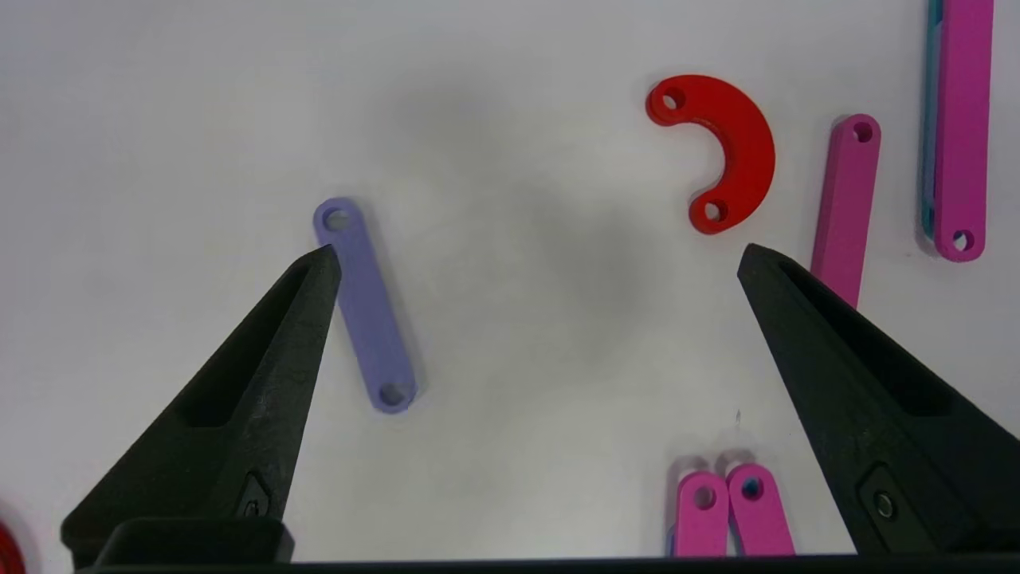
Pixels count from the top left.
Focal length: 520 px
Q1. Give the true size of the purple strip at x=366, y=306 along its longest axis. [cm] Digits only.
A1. 8.8

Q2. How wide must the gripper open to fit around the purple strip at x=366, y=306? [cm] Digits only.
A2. 1.9

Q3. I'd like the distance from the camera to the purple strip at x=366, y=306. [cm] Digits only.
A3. 20.1

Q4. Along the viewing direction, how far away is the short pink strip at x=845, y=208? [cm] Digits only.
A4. 21.8

